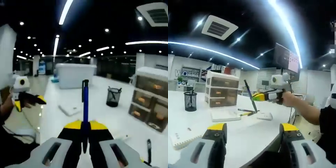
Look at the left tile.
Along the optical axis, the spot at (107,62) is offset behind the white desk seen at (92,115) by 520.6 cm.
Along the optical axis, the spot at (72,60) is offset behind the spot at (128,122) by 603.9 cm.
Along the optical axis, the spot at (46,124) is offset behind the spot at (84,148) by 14.5 cm.
Along the optical axis, the spot at (38,56) is offset behind the blue pen seen at (85,105) by 559.6 cm.
The depth of the spot at (108,32) is 275.2 cm.
